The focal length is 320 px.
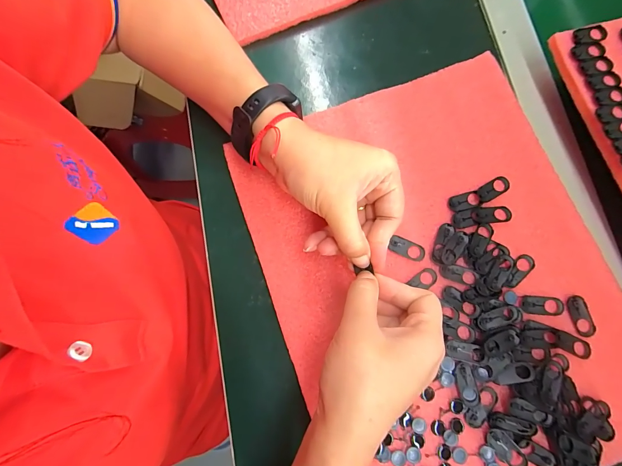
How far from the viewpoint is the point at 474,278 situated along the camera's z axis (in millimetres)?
259

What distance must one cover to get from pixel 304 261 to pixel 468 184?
155mm

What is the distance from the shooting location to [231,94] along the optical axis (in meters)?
0.234

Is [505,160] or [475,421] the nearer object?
[475,421]

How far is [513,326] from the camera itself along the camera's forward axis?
24.9 centimetres

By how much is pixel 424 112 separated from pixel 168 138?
59.6cm

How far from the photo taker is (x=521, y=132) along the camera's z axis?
0.285 meters

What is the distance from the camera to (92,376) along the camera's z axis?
18.3 cm

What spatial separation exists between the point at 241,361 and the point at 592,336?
10.83 inches

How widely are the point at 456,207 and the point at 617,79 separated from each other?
0.162 metres

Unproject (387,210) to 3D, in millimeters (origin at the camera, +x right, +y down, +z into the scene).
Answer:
(55, -16, 229)

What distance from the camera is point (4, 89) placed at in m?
0.175

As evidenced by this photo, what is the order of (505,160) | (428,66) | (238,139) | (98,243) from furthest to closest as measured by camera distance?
(428,66)
(505,160)
(238,139)
(98,243)

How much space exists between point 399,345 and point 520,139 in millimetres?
222

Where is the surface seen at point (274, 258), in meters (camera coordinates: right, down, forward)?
(-0.030, 0.021, 0.264)

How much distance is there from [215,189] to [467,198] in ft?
0.722

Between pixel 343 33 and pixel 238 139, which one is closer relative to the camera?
pixel 238 139

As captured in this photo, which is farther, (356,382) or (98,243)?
(98,243)

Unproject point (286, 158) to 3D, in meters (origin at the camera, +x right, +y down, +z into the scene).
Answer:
(-0.016, -0.050, 0.213)

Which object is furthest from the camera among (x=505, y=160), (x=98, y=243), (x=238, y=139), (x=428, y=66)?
(x=428, y=66)

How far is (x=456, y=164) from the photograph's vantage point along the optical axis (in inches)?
11.01

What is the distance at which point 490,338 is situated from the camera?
0.246 m

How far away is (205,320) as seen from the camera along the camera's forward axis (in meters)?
0.335
